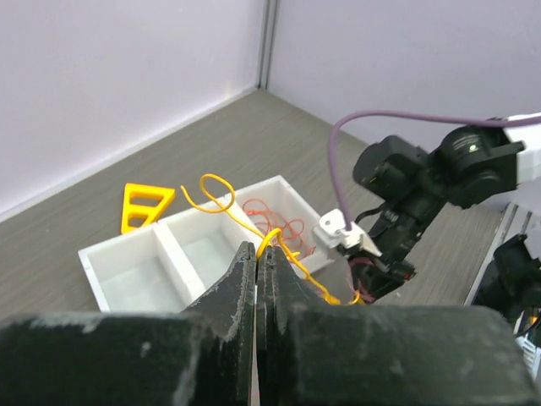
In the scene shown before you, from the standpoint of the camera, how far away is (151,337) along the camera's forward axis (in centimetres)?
3.2

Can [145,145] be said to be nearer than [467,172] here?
No

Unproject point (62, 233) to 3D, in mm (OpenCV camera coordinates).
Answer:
(-363, 54, 631)

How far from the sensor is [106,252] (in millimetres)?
539

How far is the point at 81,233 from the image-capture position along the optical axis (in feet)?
2.093

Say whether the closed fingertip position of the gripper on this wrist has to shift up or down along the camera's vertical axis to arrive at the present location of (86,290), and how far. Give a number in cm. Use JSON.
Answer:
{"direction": "down", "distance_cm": 11.8}

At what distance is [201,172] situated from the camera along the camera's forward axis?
0.781 meters

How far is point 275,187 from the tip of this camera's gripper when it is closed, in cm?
53.6

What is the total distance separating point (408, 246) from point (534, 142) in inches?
6.65

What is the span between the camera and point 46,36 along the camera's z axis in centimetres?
57.7

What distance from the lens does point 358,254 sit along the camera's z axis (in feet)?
1.414

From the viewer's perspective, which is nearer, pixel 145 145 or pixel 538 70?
pixel 538 70

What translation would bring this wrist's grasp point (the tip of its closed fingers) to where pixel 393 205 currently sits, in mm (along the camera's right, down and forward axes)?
(151, -15, 288)

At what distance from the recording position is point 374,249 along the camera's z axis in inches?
16.86

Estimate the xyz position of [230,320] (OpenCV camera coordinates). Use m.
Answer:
(-0.008, 0.023, 0.072)

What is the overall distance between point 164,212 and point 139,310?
204mm

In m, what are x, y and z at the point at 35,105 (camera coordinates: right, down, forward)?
(-0.400, -0.166, 0.616)

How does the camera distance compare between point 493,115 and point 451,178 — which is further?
point 493,115

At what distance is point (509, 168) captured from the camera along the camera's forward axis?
373 millimetres

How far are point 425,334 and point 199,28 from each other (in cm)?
89.7

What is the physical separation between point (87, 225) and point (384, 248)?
51.1 centimetres

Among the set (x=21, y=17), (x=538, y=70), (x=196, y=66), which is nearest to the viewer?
(x=21, y=17)

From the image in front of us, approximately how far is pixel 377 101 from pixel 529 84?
0.313m

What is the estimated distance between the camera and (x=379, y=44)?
82.8cm

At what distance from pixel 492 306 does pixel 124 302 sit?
594 millimetres

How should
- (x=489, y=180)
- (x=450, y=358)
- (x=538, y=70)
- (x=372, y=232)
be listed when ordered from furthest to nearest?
1. (x=538, y=70)
2. (x=372, y=232)
3. (x=489, y=180)
4. (x=450, y=358)

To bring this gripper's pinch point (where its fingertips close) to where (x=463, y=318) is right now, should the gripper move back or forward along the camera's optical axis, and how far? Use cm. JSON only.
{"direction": "back", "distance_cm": 11.5}
